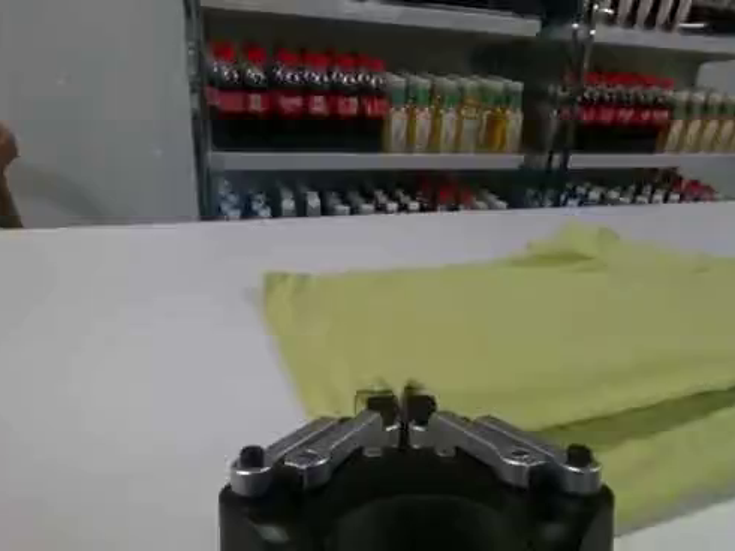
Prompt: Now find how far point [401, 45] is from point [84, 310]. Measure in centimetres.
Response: 147.7

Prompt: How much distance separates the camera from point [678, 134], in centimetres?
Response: 162.6

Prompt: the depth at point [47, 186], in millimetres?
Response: 1635

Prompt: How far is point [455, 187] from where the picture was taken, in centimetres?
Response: 148.5

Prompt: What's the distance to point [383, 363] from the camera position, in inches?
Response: 12.6

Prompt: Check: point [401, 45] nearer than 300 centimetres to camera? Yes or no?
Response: Yes

